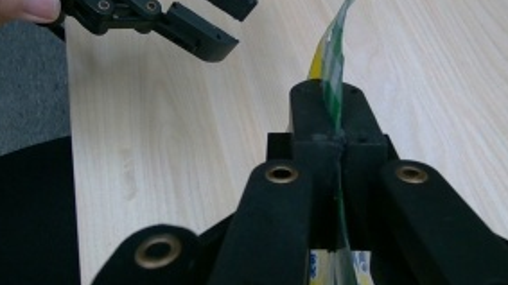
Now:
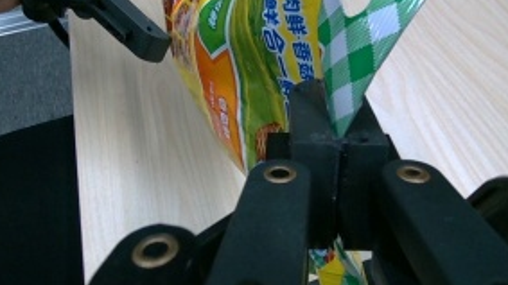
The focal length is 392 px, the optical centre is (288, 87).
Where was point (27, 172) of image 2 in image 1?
[27, 203]
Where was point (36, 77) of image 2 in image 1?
[39, 38]
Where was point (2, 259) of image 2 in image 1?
out of view
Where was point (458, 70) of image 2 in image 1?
[500, 135]
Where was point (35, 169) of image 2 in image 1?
[35, 199]
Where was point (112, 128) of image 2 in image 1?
[115, 184]
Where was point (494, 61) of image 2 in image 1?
out of view
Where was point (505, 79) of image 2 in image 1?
out of view
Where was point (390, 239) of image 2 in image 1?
on the gripper
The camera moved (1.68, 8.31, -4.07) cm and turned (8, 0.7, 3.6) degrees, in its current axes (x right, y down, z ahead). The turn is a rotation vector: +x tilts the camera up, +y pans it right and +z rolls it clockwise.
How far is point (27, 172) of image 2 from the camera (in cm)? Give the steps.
In image 1: (27, 203)
Lens distortion: small
Corrected for the turn = (27, 203) rotated by (-8, -0.7, -3.6) degrees = (15, 285)
Parallax in y = 285 - 172 = 113 px
Pixels from centre = 285 - 87 = 198 px
Depth = (focal length * move down - pixels from centre * move ahead) / parallax = (392 * 8.31 - 198 * (-4.07)) / 113 = (3257.52 - (-805.86)) / 113 = 4063.38 / 113 = 36.0 cm
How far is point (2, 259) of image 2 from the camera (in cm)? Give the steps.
In image 1: out of view, so can't triangulate
Estimated depth: about 31.7 cm
